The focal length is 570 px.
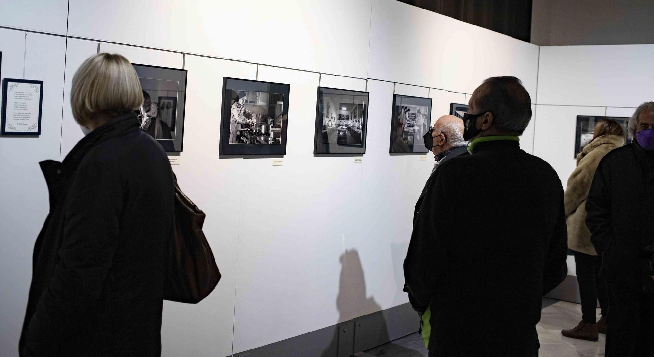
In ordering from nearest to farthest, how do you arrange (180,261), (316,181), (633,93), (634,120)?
(180,261)
(634,120)
(316,181)
(633,93)

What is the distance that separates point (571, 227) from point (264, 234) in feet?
11.2

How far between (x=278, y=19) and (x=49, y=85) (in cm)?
173

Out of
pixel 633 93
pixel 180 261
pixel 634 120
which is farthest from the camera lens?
pixel 633 93

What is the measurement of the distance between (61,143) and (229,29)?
52.7 inches

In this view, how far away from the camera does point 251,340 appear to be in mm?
4289

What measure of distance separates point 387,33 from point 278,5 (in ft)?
4.48

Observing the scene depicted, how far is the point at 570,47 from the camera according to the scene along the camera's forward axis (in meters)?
7.48

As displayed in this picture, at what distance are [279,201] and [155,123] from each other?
3.99 ft

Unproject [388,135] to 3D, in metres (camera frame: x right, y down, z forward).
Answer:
(0.57, -0.40, 5.39)

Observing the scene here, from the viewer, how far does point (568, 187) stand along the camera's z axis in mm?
6047

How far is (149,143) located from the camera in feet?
6.86

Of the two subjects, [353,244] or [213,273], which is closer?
[213,273]

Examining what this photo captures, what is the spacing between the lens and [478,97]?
8.36 feet

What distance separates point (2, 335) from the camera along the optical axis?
3.08 meters

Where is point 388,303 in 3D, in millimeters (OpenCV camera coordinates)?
(602, 1215, 5586)

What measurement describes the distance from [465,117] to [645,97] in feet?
18.4

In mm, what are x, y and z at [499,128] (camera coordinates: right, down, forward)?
(750, -217, 2500)

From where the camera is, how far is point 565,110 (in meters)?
7.52

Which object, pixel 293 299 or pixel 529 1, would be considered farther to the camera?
pixel 529 1

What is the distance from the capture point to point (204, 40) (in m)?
3.76

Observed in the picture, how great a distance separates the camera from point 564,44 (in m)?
7.59

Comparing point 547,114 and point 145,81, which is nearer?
point 145,81
